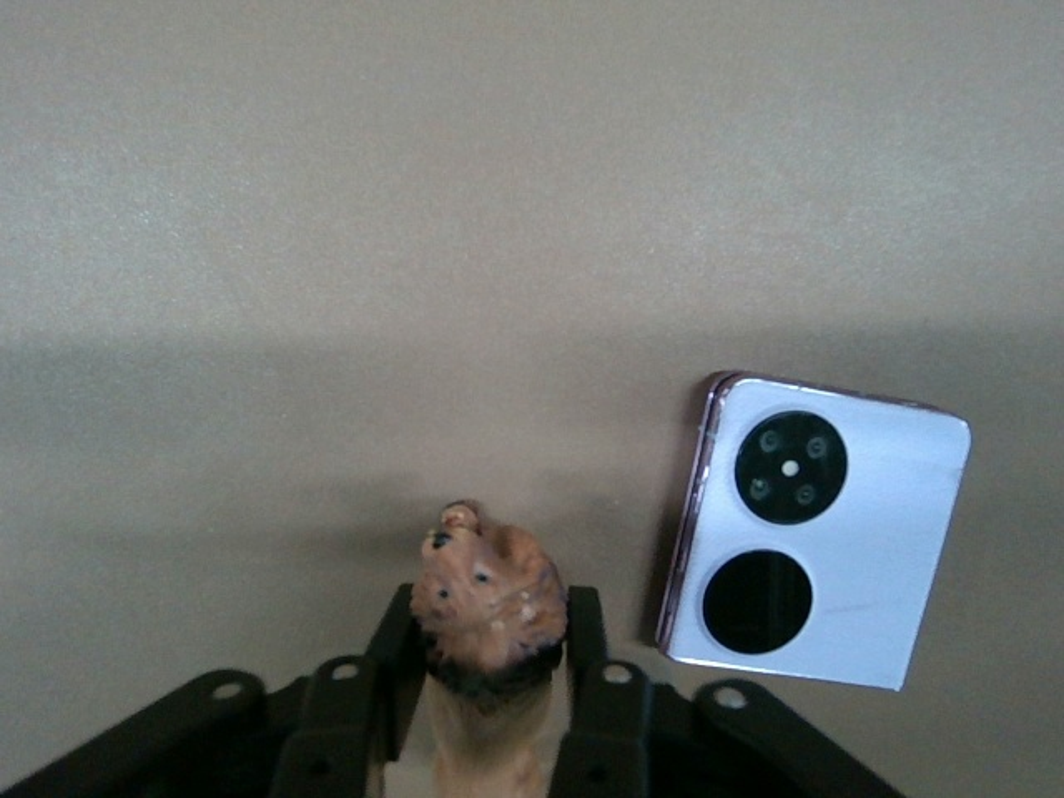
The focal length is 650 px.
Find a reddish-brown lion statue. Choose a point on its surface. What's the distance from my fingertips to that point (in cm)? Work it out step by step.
Where the fingertips would meet: at (496, 649), depth ≈ 16.4 cm
Reddish-brown lion statue: at (487, 607), depth ≈ 12.3 cm
Forward = object depth - fingertip depth = 12.3 - 16.4 = -4.1 cm
Right of the fingertips ≈ 0.1 cm
Down from the fingertips ≈ -2.4 cm
Straight-line distance = sqrt(forward^2 + right^2 + down^2) = sqrt((-4.1)^2 + 0.1^2 + (-2.4)^2) = 4.8 cm
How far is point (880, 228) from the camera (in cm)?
18.0
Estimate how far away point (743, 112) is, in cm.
17.4
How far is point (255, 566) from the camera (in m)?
0.186
